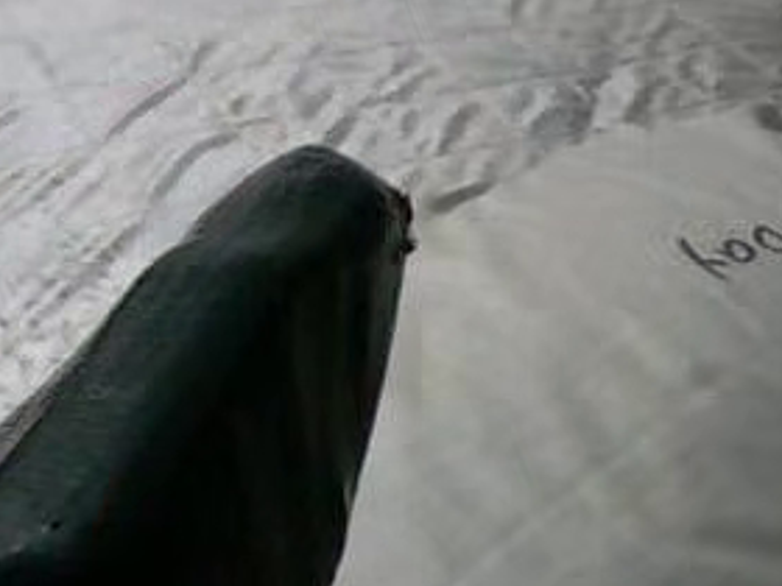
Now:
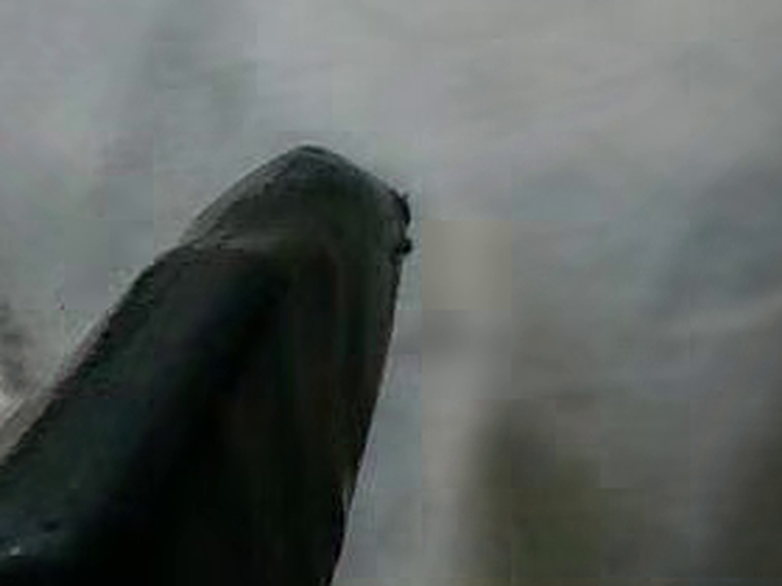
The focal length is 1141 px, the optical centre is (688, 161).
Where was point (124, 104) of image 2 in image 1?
out of view
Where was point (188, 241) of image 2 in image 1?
on the gripper
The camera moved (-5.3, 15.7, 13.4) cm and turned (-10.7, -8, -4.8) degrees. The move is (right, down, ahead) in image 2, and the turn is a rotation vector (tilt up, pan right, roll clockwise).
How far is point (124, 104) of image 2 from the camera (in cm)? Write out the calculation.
Same point in image 1: out of view, so can't triangulate
Depth ≈ 17.1 cm
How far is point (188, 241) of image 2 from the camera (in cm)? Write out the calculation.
Same point in image 1: it moves with the camera, so can't triangulate
Depth ≈ 8.2 cm
